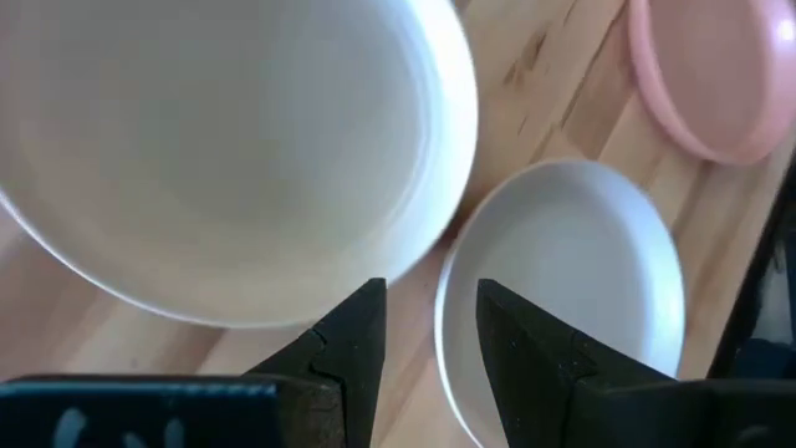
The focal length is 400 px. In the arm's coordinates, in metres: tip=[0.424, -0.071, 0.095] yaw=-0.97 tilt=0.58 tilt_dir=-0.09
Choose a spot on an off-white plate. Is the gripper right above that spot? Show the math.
Off-white plate: pixel (561, 299)
Spot straight below the gripper: (344, 281)
Error right in the picture: about 0.142 m
Error up in the picture: about -0.015 m
Picture right, in the arm's axes = (cos(yaw), sin(yaw)) = (cos(-0.97), sin(-0.97)) = (0.565, -0.825)
Picture up, in the arm's axes = (-sin(yaw), cos(yaw)) = (0.825, 0.565)
Move = error right * picture right + error up * picture up = 0.142 * (0.565, -0.825) + (-0.015) * (0.825, 0.565) = (0.068, -0.126) m
New position = tip + move = (0.424, -0.071) + (0.068, -0.126) = (0.492, -0.197) m
Distance to move = sqrt(0.068^2 + (-0.126)^2) = 0.143 m
Lined up (within 0.02 m)? 0.143 >= 0.02, so no
